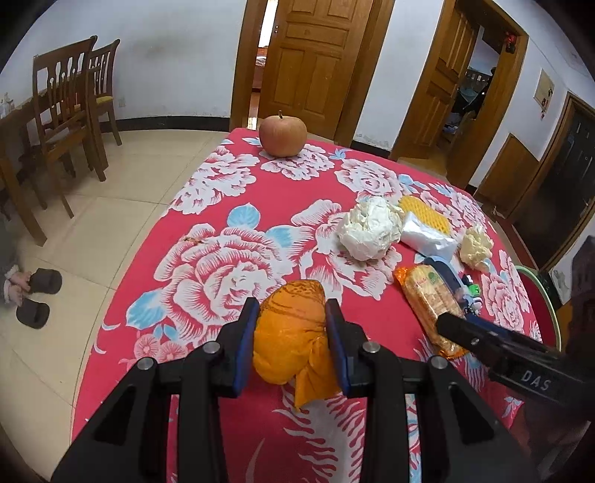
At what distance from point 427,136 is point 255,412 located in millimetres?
2658

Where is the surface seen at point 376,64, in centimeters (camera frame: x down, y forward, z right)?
(-129.2, 116.1, 57.0)

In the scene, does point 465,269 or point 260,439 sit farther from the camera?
point 465,269

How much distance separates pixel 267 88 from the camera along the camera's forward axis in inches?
67.47

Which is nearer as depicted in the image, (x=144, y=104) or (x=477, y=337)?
(x=477, y=337)

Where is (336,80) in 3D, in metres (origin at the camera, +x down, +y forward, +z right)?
(-1.339, 1.471, 0.329)

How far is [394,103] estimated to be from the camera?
1.373 metres

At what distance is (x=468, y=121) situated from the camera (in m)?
2.131

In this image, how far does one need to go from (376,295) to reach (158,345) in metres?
0.175

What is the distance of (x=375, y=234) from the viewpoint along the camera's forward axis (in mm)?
185

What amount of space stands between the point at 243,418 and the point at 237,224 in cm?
16.5

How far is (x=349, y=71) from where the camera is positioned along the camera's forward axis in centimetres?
137.5

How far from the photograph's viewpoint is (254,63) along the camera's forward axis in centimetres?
132.4

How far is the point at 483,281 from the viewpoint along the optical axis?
23.0cm

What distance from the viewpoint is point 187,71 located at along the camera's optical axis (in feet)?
3.957

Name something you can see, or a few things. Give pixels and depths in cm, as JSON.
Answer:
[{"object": "tabletop", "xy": [231, 178], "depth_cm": 26.1}]

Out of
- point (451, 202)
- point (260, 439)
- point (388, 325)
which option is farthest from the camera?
point (451, 202)
